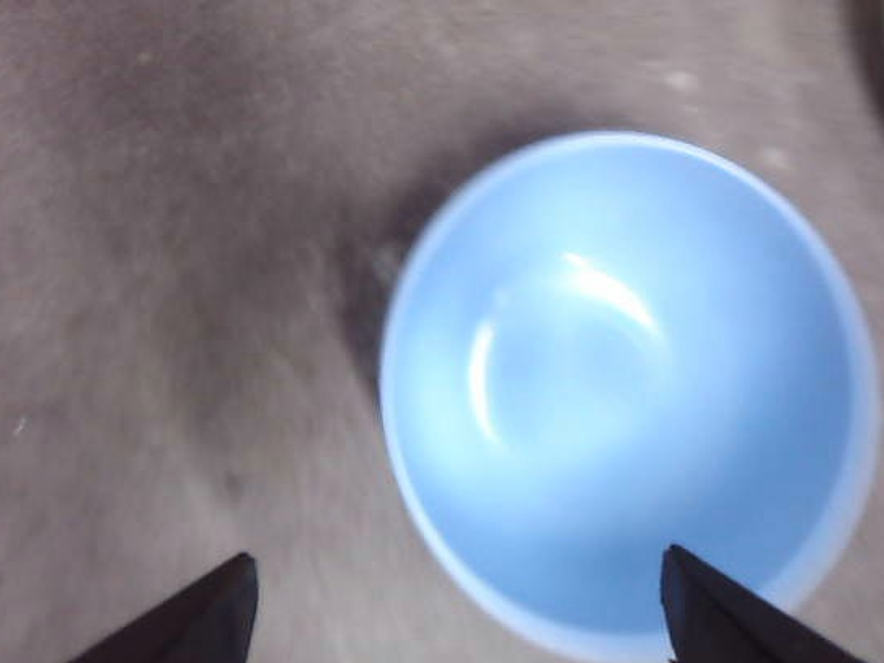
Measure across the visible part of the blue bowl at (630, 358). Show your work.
Real size: about 13.9 cm
Opposite edges: (401, 492), (850, 290)
Size in pixels = sqrt((850 - 401)^2 + (492 - 290)^2) = 492 px
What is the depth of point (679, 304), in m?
0.24
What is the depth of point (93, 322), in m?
0.23
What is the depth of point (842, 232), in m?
0.27
